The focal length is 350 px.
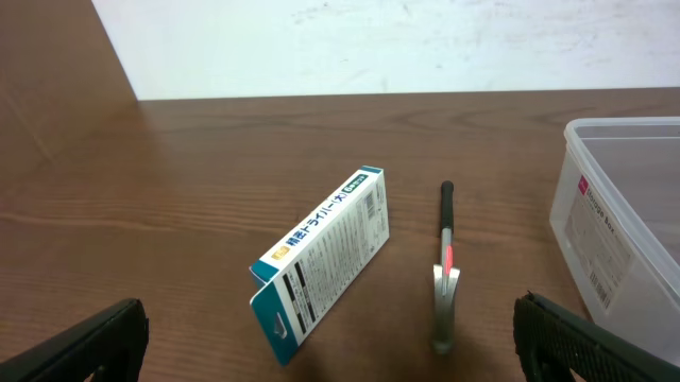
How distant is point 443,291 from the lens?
0.730 feet

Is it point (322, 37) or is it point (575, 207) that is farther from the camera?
point (322, 37)

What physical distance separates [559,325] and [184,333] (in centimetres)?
27.1

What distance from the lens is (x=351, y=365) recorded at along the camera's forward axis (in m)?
0.238

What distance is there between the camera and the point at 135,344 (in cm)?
8.5

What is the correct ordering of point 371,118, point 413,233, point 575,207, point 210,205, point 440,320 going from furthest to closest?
1. point 371,118
2. point 210,205
3. point 413,233
4. point 575,207
5. point 440,320

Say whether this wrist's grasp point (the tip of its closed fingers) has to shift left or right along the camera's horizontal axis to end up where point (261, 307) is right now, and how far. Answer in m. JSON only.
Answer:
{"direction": "left", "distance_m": 0.047}

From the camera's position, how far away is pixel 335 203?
25.6cm

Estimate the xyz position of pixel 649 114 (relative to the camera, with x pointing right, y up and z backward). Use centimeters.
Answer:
(42.0, 10.6, -46.6)

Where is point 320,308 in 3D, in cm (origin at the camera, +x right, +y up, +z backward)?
(-1.7, -8.8, -25.9)

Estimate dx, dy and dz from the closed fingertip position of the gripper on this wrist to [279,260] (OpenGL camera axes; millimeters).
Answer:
(-38, -10, -121)

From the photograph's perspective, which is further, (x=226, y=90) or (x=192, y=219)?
(x=226, y=90)

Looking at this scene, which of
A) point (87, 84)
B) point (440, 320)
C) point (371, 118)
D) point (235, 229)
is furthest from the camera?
point (87, 84)

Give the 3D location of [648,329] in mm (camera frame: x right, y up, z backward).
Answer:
(169, -76, -188)

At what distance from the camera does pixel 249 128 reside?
0.542 m

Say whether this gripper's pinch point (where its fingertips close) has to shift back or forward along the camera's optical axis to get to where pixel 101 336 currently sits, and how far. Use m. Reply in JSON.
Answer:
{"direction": "back", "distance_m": 0.024}

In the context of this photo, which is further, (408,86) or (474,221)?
(408,86)

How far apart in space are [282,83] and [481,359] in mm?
539

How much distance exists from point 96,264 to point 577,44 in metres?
0.683

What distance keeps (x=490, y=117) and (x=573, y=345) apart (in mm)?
483

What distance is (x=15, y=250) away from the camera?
365mm

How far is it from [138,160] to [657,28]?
0.761 metres

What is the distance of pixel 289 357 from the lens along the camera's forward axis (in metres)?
0.244

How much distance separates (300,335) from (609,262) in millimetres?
211

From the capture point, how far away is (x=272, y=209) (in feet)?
1.249

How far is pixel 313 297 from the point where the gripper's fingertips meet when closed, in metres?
0.159

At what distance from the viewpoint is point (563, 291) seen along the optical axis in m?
0.269
